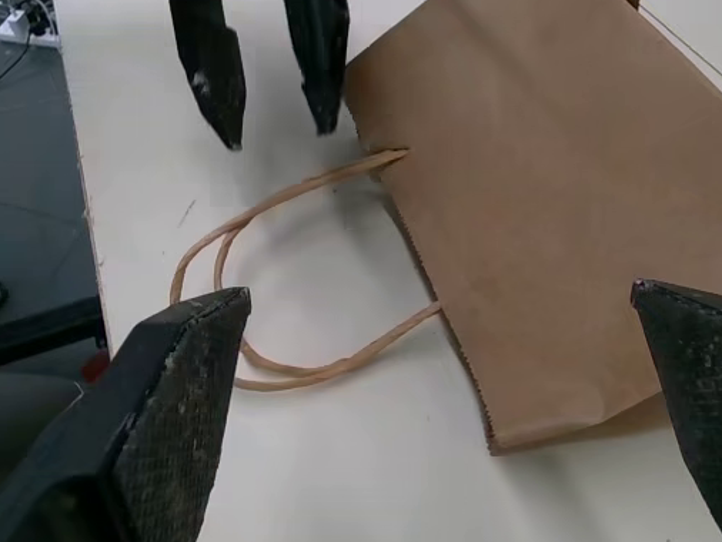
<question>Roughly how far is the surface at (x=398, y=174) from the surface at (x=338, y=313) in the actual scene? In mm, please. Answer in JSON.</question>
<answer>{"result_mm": 66}</answer>
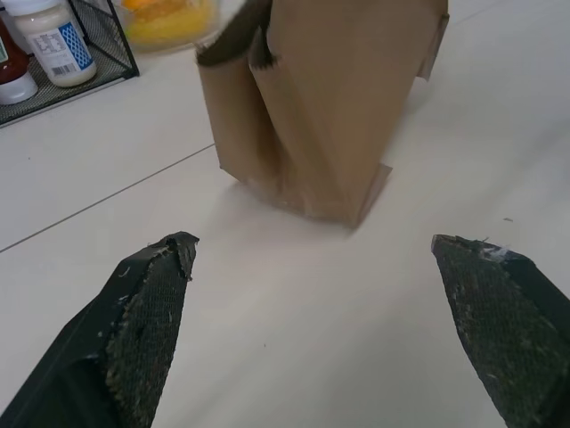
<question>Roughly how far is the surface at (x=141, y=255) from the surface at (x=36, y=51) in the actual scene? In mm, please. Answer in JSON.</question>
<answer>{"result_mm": 455}</answer>
